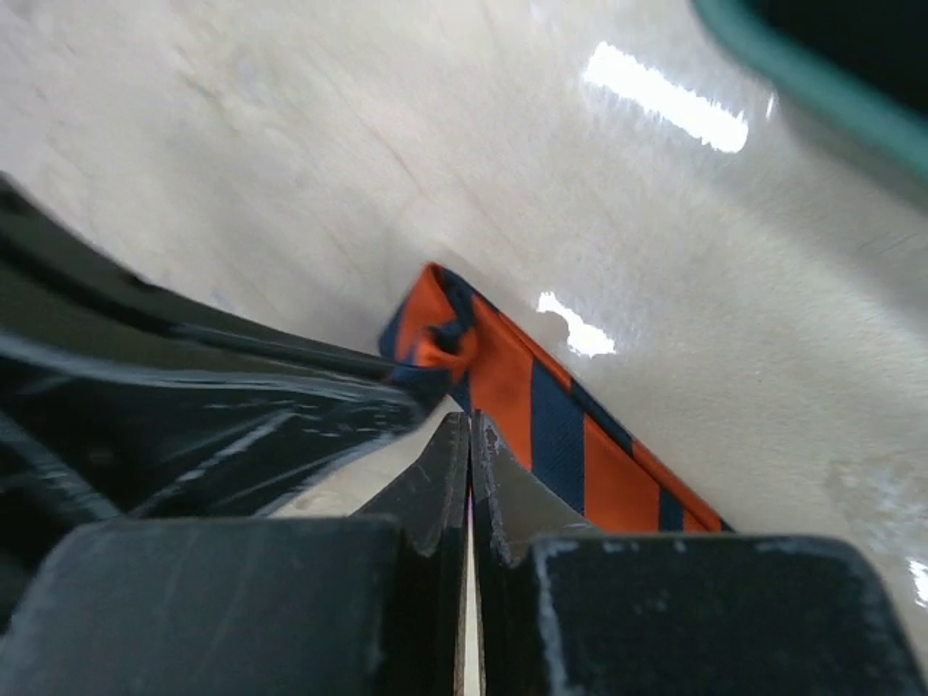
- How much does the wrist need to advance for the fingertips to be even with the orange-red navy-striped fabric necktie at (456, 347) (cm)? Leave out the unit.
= 3.3
